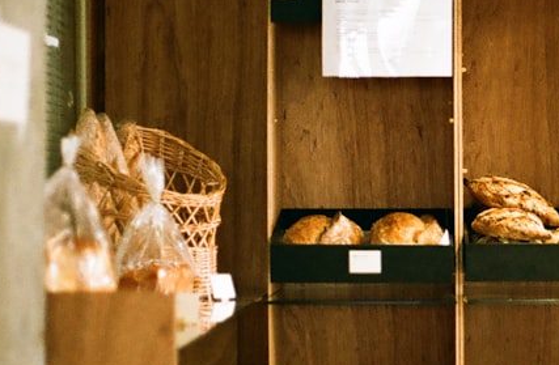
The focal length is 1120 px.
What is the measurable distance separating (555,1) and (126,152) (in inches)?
57.8

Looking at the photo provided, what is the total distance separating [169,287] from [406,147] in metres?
1.42

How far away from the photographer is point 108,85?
3.47 m

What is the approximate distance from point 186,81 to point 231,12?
0.82 ft

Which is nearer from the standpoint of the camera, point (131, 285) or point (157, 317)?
point (157, 317)

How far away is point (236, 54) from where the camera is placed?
135 inches

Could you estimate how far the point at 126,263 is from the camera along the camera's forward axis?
2.18m

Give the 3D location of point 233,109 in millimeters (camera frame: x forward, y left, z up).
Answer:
(3429, 138, 223)

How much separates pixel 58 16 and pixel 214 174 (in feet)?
2.12

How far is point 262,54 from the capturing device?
340 cm

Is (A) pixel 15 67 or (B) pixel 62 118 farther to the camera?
(B) pixel 62 118

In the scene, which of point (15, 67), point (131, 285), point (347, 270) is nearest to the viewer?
point (15, 67)

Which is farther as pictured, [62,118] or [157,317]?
[62,118]

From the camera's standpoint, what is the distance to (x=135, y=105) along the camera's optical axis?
3466 mm

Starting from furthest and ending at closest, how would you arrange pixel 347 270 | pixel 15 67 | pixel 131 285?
pixel 347 270
pixel 131 285
pixel 15 67

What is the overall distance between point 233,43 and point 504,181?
3.04ft

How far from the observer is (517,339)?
3399 mm

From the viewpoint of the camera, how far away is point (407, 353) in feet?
11.3

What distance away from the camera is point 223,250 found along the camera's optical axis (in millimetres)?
3442

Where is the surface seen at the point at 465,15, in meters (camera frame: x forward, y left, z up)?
(3.36, -0.57, 0.51)

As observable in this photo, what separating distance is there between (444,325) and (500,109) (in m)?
0.68

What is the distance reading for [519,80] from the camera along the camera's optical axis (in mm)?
3380

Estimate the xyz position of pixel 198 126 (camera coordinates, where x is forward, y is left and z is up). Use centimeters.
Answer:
(344, 24, 17)
